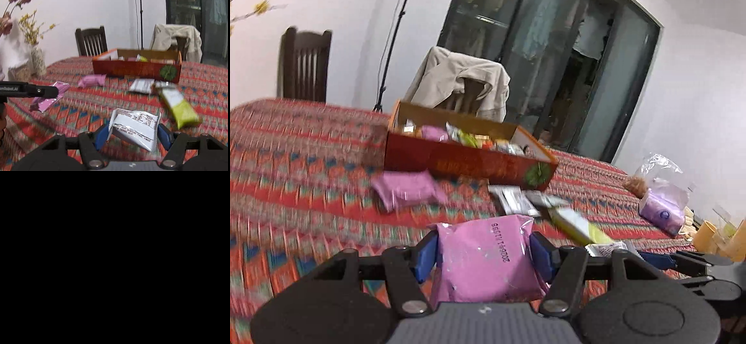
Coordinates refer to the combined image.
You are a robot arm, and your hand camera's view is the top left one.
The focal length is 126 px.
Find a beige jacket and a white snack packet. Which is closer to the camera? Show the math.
Beige jacket: pixel (175, 31), depth ≈ 111.3 cm
White snack packet: pixel (137, 130), depth ≈ 12.8 cm
Compare the depths: 12.8 < 111.3
Closer: white snack packet
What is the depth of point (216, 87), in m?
0.37
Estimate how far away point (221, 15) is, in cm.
130.4
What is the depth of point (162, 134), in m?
0.12
